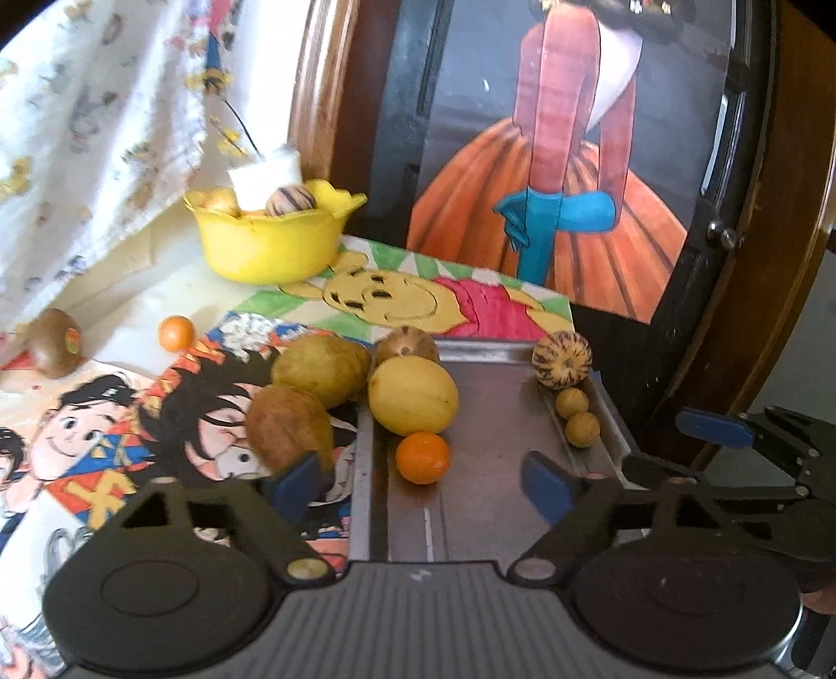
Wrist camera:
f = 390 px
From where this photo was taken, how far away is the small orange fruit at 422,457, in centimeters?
It's about 22.6 centimeters away.
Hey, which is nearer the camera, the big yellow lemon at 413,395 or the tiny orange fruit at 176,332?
The big yellow lemon is closer to the camera.
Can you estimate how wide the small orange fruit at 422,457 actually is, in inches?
It measures about 1.3 inches.
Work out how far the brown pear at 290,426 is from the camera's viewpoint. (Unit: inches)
7.9 inches, roughly.
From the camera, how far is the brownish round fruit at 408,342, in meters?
About 0.299 meters.
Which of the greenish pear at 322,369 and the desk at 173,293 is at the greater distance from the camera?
The desk is the farther one.
